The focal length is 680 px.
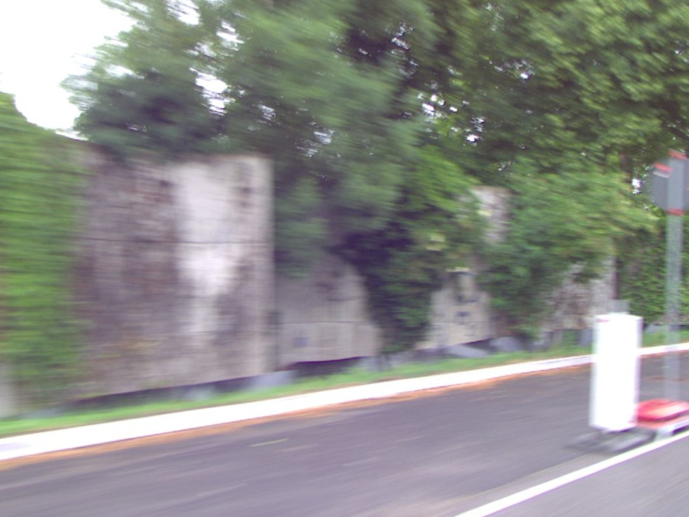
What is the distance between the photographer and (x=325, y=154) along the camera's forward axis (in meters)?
12.0

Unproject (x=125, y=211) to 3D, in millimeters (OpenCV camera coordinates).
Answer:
(-3640, -752, 11018)

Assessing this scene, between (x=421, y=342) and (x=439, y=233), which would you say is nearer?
(x=439, y=233)

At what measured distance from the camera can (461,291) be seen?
15.9m

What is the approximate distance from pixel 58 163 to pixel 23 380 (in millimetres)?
3444

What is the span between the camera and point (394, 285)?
15025mm

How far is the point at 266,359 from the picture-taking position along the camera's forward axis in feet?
38.6

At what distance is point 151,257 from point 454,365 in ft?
17.7

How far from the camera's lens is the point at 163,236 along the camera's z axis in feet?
37.7

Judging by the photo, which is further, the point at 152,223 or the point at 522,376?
the point at 522,376

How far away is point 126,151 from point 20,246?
3.35m

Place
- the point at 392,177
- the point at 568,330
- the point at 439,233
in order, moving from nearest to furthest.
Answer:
1. the point at 392,177
2. the point at 439,233
3. the point at 568,330

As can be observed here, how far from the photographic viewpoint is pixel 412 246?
14.9 meters

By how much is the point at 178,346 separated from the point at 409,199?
601cm

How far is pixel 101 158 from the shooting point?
10.8 meters

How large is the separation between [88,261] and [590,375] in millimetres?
8681

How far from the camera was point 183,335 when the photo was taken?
38.0ft

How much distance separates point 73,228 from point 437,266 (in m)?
7.86

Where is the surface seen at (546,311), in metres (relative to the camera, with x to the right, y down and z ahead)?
(5.31, 1.38, 19.22)

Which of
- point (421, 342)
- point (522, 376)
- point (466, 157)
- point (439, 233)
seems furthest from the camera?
point (466, 157)

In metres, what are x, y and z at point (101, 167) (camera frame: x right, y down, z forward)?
(-3.93, -1.43, 10.72)

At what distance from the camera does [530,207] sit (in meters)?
15.1

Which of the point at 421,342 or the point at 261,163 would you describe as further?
the point at 421,342
